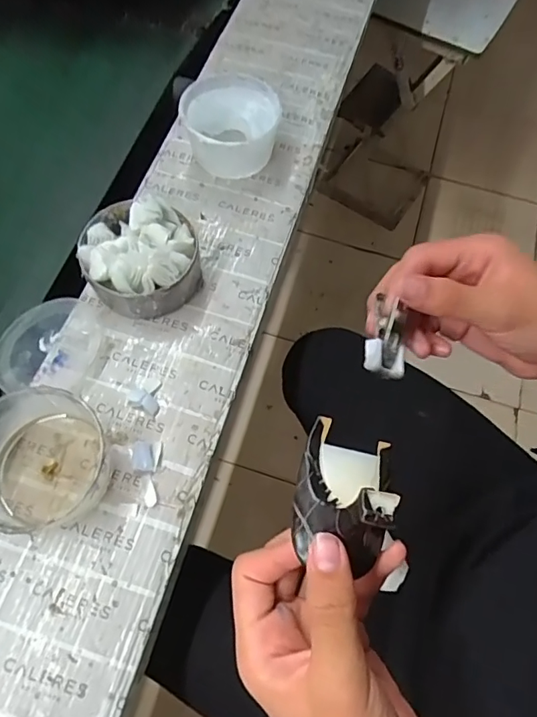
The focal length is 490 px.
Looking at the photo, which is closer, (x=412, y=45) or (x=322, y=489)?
(x=322, y=489)

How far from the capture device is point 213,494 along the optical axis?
128.0 cm

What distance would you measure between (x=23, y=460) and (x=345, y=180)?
1.526 metres

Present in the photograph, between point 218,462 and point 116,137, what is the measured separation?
34.43 inches

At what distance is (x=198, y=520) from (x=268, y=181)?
911 mm

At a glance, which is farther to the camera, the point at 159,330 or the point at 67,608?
the point at 159,330

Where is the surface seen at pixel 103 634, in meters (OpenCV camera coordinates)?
(-0.137, 0.230, 0.404)

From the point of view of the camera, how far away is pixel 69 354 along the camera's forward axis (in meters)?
0.502

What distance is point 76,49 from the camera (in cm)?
71.0

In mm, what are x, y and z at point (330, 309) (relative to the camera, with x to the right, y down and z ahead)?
(198, -155, 1556)

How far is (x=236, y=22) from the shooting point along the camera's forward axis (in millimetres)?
739

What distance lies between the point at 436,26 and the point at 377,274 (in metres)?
0.684

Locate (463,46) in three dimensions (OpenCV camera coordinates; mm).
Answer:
(462, -741, 1155)

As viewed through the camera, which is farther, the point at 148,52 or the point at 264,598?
the point at 148,52

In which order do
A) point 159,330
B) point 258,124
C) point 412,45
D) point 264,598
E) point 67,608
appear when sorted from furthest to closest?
point 412,45 → point 258,124 → point 159,330 → point 67,608 → point 264,598

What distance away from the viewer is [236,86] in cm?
60.2

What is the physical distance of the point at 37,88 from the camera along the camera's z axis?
705mm

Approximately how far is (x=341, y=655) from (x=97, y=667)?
0.282 metres

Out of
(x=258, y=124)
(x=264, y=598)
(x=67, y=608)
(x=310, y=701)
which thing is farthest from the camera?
(x=258, y=124)

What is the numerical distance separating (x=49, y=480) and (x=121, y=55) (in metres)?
0.620

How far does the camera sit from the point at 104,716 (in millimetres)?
383

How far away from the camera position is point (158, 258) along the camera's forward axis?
0.474 m

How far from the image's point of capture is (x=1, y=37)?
70.9cm
